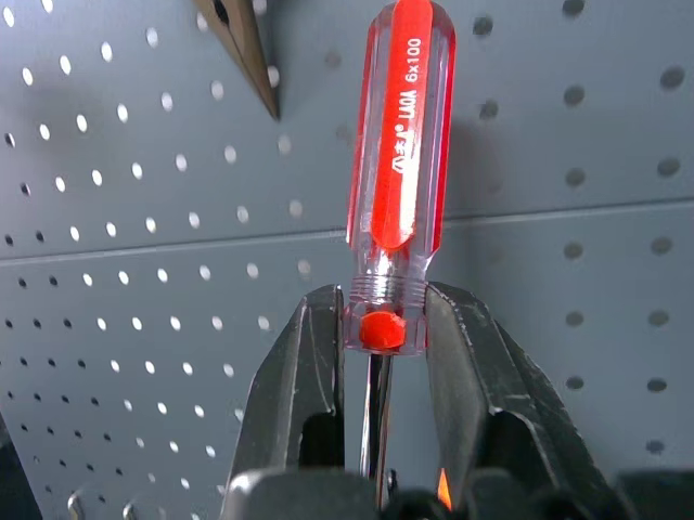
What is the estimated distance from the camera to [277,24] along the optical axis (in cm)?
15.4

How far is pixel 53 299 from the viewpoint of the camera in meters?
0.235

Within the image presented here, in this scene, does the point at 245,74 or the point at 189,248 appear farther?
the point at 189,248

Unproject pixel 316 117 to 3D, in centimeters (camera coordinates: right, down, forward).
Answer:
(-1.2, -5.5, 16.0)

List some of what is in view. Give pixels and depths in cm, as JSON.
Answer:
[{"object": "screwdriver", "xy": [397, 183], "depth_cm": 10.2}]

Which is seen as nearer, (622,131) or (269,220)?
(622,131)

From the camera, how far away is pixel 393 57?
0.104 metres

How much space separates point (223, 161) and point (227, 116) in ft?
0.060

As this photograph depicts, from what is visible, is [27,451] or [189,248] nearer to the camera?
[189,248]

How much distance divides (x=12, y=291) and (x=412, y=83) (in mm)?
260

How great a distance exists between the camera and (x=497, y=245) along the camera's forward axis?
153mm

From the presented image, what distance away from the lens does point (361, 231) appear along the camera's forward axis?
0.342ft

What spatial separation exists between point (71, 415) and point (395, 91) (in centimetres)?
27.8

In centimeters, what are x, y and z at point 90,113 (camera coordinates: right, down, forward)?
(-11.7, -6.8, 19.1)

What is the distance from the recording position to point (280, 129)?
0.543 ft

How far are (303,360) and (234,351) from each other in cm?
14.3

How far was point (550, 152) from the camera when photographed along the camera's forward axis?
5.49 inches

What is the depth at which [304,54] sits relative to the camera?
155mm
